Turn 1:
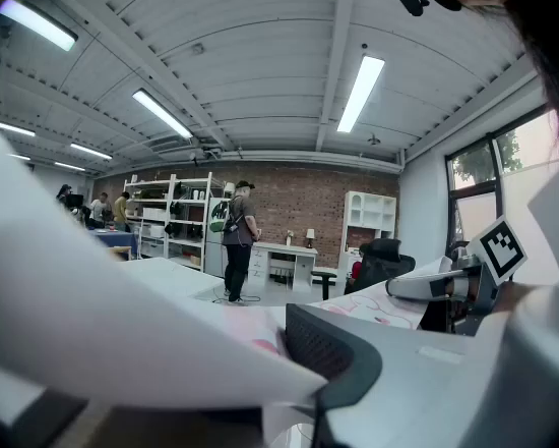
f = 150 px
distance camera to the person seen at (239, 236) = 1.87 metres.
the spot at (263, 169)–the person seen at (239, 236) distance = 1.95 metres.
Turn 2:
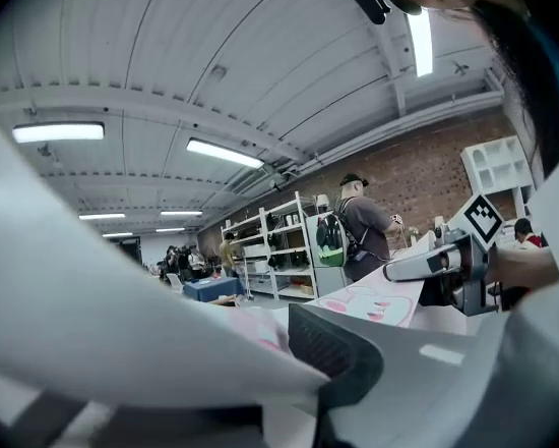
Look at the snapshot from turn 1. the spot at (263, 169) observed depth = 3.27 metres.
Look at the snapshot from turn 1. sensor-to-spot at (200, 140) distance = 2.96 metres.
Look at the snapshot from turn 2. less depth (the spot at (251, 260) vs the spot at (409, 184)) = The spot at (409, 184).
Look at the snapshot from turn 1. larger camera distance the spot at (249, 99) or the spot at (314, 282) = The spot at (314, 282).
